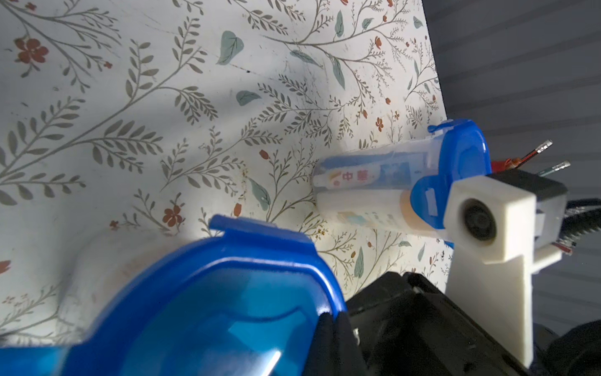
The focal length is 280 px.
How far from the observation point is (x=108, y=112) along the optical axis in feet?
0.606

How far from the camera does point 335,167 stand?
266mm

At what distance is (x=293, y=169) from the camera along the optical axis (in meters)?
0.273

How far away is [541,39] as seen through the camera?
15.41 inches

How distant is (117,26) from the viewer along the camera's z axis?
0.186m

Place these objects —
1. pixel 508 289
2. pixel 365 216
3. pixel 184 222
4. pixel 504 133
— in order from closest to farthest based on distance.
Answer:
pixel 508 289 → pixel 184 222 → pixel 365 216 → pixel 504 133

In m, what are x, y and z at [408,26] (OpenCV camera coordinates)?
(0.171, -0.238, 0.410)

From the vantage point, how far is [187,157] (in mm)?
213

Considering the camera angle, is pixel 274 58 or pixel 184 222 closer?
pixel 184 222

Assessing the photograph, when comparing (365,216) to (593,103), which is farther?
(593,103)

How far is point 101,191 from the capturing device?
0.603ft

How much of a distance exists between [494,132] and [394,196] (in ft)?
1.402

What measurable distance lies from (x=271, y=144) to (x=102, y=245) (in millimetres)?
137

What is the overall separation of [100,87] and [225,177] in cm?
9.4

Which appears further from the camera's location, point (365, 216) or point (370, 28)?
point (370, 28)

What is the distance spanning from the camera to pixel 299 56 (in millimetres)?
277

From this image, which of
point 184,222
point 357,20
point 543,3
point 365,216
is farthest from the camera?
point 543,3

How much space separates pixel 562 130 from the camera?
0.419m

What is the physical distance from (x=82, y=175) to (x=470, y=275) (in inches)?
8.58

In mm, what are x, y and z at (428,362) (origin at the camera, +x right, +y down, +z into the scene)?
(64, 81, 140)

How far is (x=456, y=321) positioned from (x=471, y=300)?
0.012 meters

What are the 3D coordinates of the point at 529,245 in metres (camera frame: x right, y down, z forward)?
(0.090, 0.021, 0.103)

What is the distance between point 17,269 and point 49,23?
12.5 cm
